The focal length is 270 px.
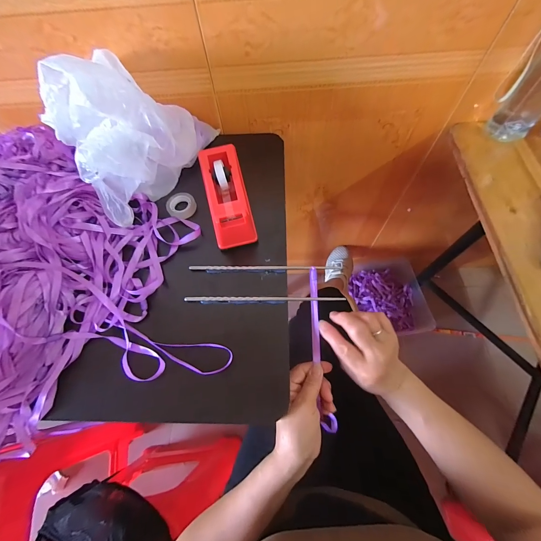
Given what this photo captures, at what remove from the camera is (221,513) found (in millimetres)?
318

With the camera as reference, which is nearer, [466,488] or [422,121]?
[466,488]

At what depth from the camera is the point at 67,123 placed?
12.93 inches

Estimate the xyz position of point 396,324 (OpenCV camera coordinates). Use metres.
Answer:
(0.480, 0.203, 1.017)

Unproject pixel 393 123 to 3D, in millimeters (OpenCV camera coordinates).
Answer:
(251, -301, 541)

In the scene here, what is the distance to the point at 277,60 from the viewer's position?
1.423 feet

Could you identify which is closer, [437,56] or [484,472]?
[484,472]

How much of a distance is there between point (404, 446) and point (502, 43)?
0.720m

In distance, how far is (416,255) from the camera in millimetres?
1111

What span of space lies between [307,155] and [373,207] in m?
0.286

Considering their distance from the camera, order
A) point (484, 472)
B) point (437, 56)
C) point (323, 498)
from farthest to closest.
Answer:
point (437, 56), point (323, 498), point (484, 472)

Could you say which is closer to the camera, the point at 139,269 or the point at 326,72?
the point at 139,269

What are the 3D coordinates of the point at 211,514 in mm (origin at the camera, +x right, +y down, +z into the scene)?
(-71, 294, 322)

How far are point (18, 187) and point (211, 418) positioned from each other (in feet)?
1.525

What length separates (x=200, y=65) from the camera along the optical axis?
17.17 inches

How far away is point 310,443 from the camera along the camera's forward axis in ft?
1.045

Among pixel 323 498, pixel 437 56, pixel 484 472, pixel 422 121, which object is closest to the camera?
pixel 484 472

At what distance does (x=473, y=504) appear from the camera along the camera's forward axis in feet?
1.042

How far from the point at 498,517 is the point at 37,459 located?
84.9cm

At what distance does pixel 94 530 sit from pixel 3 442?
28.2 centimetres

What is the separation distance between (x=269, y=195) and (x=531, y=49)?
1.657 feet

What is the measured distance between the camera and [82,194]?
41.1cm

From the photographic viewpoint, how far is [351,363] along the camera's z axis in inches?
12.86
